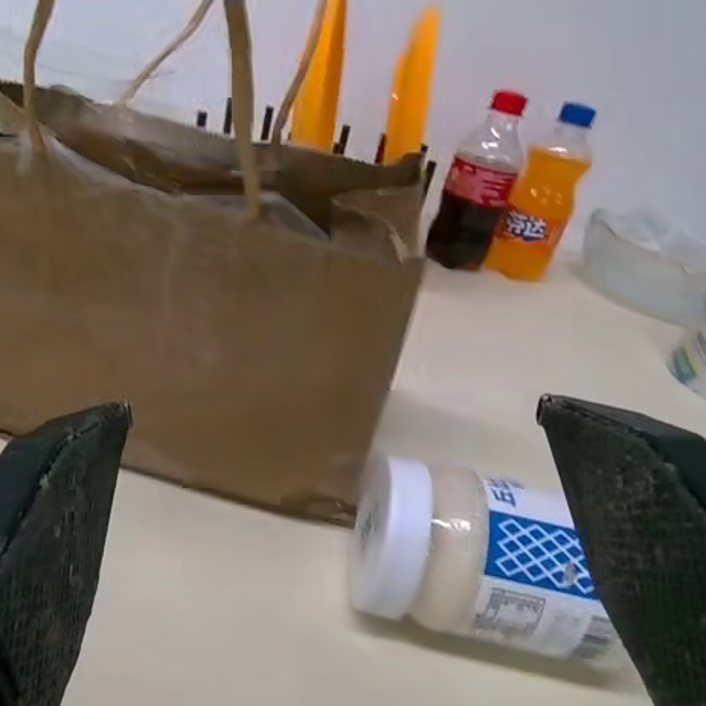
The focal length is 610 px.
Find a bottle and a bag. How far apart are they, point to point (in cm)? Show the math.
Bottle: pixel (529, 232), depth ≈ 54.6 cm
Bag: pixel (89, 266), depth ≈ 22.6 cm
Difference across the image ≈ 31.4 cm
Depth difference = 54.6 - 22.6 = 32.0 cm
Total distance = sqrt(difference across the image^2 + depth difference^2) = sqrt(31.4^2 + 32.0^2) = 44.8 cm
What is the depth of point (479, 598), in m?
0.200
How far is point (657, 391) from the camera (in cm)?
43.4
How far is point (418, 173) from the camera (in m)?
0.243
